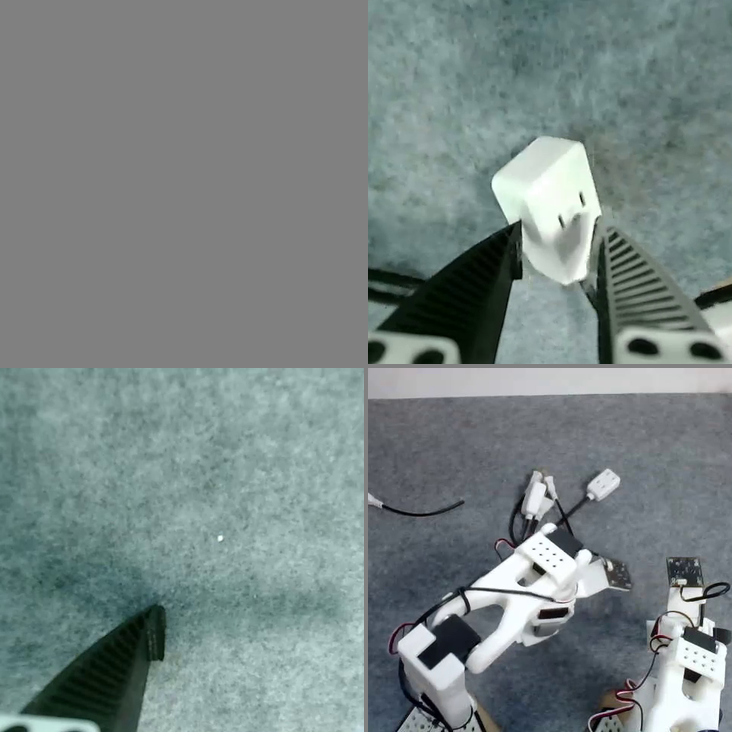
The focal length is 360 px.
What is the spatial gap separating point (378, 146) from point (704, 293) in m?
0.179

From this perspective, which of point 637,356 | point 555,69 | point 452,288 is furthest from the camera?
point 555,69

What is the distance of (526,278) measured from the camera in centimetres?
17.1

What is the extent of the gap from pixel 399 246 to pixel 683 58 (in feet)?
0.419

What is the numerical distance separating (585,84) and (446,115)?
47 mm

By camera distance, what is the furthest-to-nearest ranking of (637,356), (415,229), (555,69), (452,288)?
1. (415,229)
2. (555,69)
3. (452,288)
4. (637,356)

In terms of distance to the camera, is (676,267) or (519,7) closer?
(519,7)

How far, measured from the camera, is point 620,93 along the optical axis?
4.85 inches

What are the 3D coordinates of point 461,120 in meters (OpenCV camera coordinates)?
(-0.029, -0.020, 0.120)

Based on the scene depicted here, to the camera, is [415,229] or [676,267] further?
[676,267]

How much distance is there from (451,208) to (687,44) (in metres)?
0.101

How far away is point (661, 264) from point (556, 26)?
125 mm

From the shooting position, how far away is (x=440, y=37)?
10.4 centimetres

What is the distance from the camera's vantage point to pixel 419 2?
0.322ft

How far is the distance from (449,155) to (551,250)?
0.162 ft

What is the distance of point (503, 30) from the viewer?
0.347 ft

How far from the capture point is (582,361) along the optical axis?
0.225 metres

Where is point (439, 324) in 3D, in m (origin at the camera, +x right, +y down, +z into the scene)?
(-0.025, 0.033, 0.083)

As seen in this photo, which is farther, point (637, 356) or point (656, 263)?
point (656, 263)

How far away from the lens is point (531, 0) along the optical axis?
0.102 m

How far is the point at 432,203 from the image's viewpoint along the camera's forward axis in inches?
5.44

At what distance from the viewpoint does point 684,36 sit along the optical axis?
4.53 inches

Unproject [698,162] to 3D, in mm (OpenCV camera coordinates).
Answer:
(59, -8, 146)
